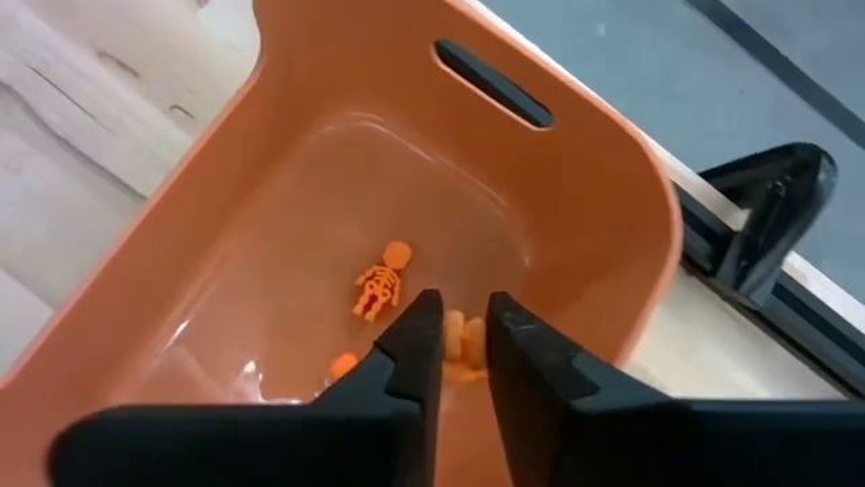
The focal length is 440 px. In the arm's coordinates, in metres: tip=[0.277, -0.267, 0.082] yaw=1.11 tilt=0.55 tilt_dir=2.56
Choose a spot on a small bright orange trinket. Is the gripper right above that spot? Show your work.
Small bright orange trinket: pixel (464, 342)
Going straight down, the gripper lands at: (439, 318)
Offset right in the picture ≈ -0.002 m
Offset up in the picture ≈ -0.007 m
Picture right, in the arm's axes = (cos(yaw), sin(yaw)) = (cos(1.11), sin(1.11)) = (0.445, 0.896)
Picture up, in the arm's axes = (-sin(yaw), cos(yaw)) = (-0.896, 0.445)
Move = offset right × picture right + offset up × picture up = -0.002 × (0.445, 0.896) + (-0.007) × (-0.896, 0.445) = (0.005, -0.005) m
Goal = tip + move = (0.277, -0.267) + (0.005, -0.005) = (0.282, -0.272) m
Length of the move = √(0.005² + (-0.005)²) = 0.007 m
Lined up (within 0.02 m)? 0.007 < 0.02, so yes
